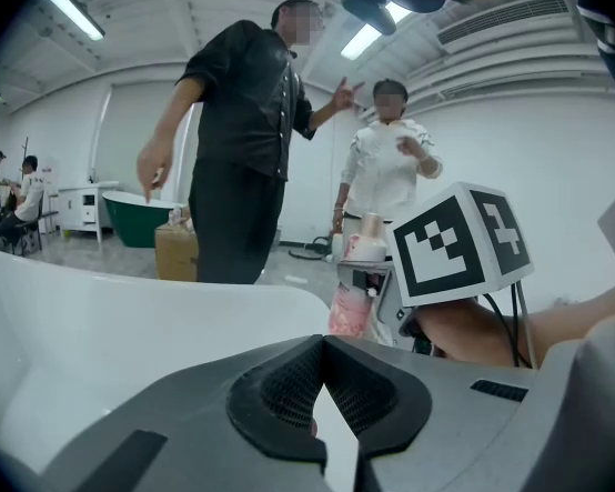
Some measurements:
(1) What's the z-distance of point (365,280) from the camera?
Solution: Approximately 16.2 cm.
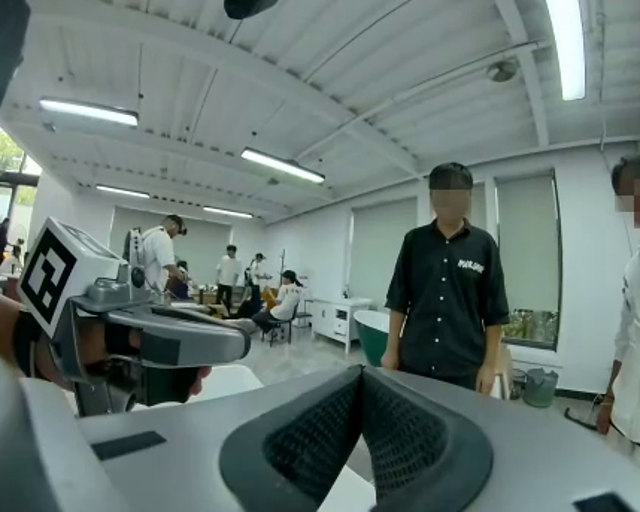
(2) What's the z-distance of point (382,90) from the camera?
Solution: Approximately 171.0 cm.
